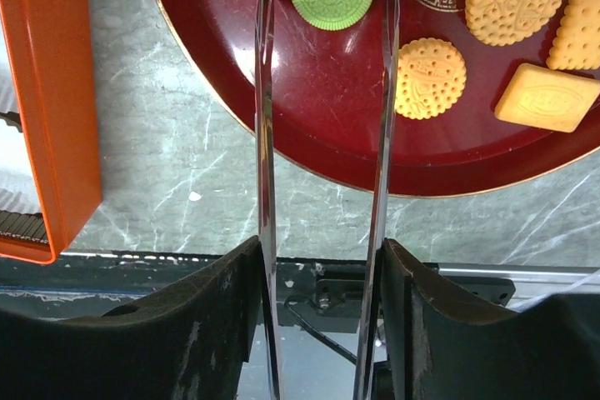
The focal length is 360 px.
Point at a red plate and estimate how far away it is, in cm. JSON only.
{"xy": [464, 153], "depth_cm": 26.1}
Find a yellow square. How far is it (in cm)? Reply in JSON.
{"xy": [547, 99], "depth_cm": 22.1}
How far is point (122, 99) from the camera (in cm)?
23.8
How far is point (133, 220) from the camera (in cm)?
31.3
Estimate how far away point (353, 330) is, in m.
0.42
